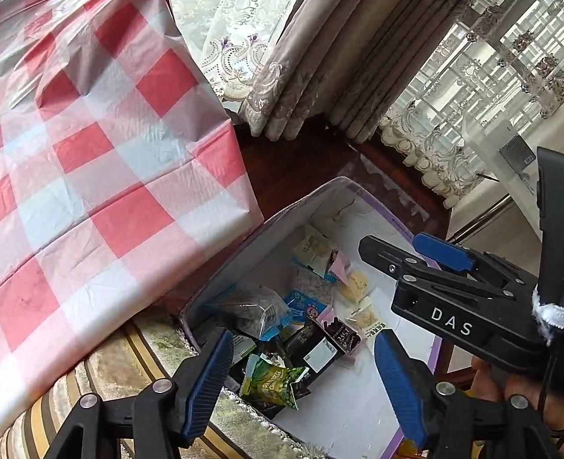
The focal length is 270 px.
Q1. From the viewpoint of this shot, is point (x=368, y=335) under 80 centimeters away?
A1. yes

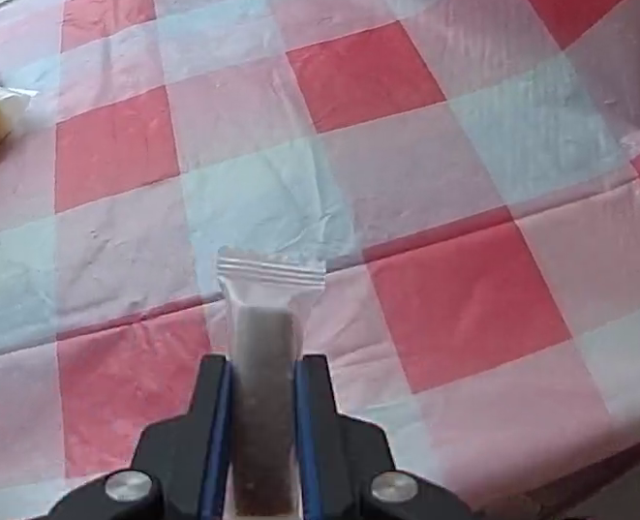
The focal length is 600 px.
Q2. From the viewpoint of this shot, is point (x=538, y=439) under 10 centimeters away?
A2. no

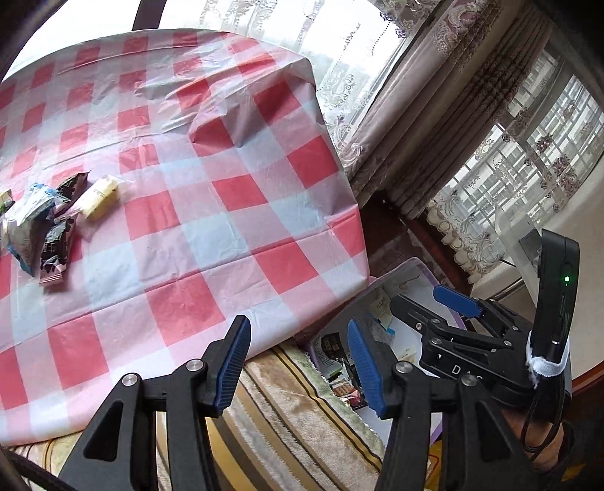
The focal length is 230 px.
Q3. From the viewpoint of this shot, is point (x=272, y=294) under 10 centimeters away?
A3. no

